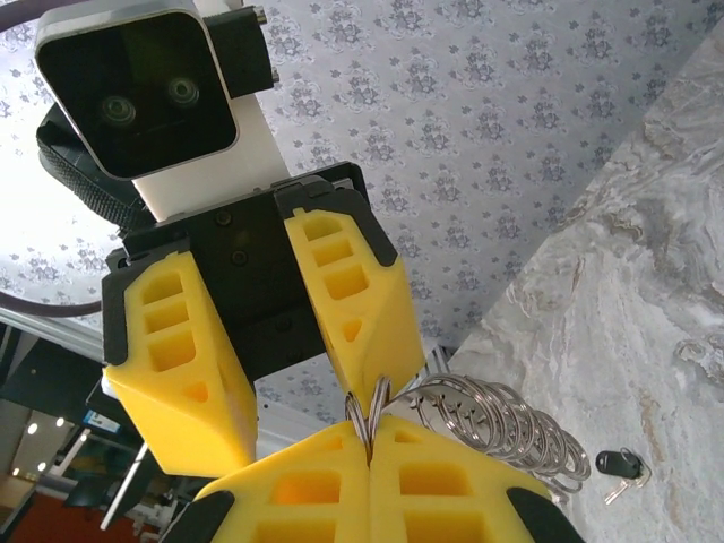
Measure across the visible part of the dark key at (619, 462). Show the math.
Real size ≈ 4.3 cm
Edges: (596, 457), (641, 467)
Size in pixels = √((641 - 596)² + (467 - 457)²) = 46 px
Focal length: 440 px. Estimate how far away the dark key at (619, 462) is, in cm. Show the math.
Depth = focal length · real size / size in pixels = 440 · 4.3 / 46 = 41.1 cm
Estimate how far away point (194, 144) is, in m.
0.142
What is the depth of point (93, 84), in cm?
11.8
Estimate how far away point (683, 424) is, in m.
0.384
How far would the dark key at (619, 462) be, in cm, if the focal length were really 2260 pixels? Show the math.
Depth = focal length · real size / size in pixels = 2260 · 4.3 / 46 = 211.3 cm
